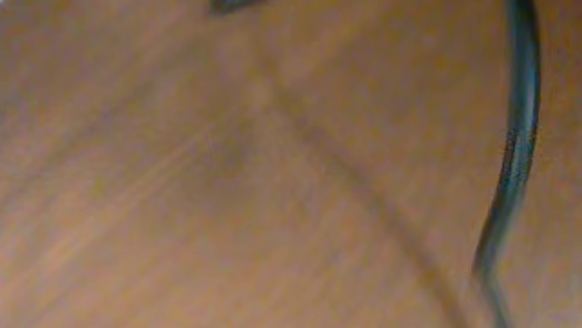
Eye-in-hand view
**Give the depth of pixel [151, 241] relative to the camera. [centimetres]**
About 28.9 centimetres from the camera.

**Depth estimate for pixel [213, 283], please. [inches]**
Roughly 10.9 inches.

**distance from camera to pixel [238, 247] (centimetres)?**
27.7 centimetres or so.

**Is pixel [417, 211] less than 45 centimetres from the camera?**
yes

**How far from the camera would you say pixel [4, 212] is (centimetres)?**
The depth is 31.2 centimetres.

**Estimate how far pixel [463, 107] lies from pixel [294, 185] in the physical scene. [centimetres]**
Roughly 8.5 centimetres in a straight line.

